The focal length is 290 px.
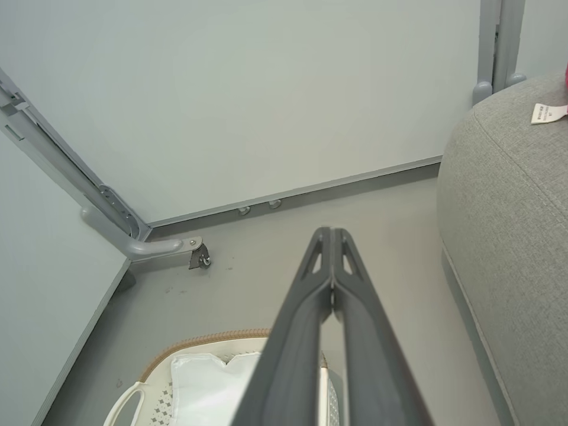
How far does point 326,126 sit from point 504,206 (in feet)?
1.507

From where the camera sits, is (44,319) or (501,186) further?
(44,319)

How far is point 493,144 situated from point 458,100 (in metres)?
0.369

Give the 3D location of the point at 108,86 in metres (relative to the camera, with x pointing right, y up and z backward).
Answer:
(-0.367, 0.266, -0.649)

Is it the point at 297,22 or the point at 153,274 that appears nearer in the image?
the point at 297,22

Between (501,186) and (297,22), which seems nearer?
(501,186)

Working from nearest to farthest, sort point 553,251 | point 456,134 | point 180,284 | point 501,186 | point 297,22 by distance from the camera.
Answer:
point 553,251
point 501,186
point 456,134
point 297,22
point 180,284

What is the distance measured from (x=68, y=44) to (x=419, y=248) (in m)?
0.817

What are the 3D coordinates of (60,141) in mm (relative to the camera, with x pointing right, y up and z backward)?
(-532, 171, -747)

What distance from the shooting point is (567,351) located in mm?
176

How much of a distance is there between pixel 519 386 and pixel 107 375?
2.520 feet

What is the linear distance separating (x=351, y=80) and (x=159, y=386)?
0.639 meters

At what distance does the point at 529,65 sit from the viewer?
509 millimetres

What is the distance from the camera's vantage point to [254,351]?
17.91 inches

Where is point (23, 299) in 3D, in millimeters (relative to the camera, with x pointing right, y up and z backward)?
(-484, -162, -586)

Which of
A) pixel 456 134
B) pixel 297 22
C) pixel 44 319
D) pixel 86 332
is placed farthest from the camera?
pixel 86 332

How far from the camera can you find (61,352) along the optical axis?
62.5 centimetres

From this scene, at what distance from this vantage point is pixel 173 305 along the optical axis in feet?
2.481

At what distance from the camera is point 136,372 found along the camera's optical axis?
652 millimetres

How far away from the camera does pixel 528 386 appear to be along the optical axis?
22.8cm

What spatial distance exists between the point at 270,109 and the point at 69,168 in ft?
1.686

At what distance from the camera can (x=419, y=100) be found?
58.7cm

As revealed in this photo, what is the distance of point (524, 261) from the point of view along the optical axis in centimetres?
21.9
